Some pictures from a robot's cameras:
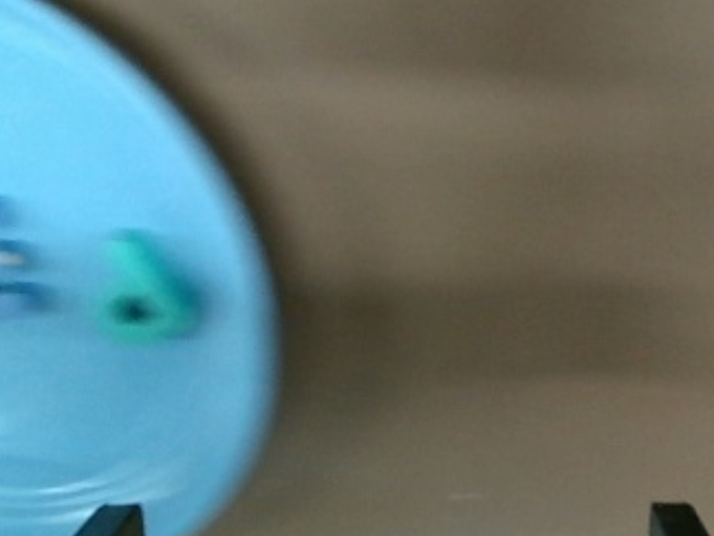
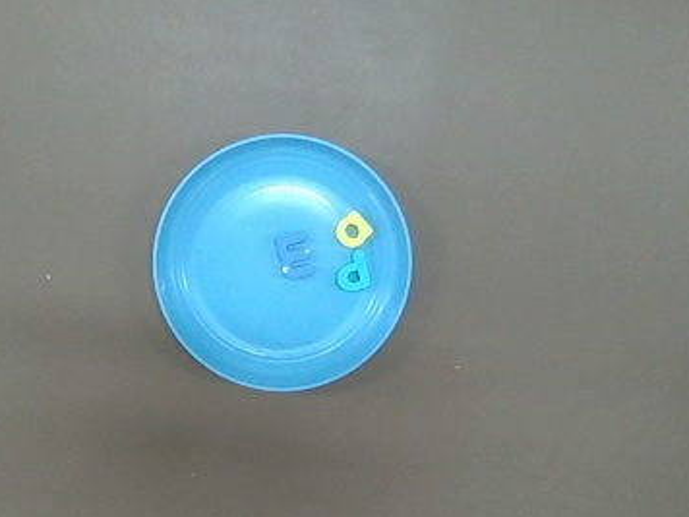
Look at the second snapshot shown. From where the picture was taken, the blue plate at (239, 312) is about 23.3 in away.
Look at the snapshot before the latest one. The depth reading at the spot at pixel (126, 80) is 8.4 in.
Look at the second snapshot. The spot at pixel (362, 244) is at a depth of 23.5 in.
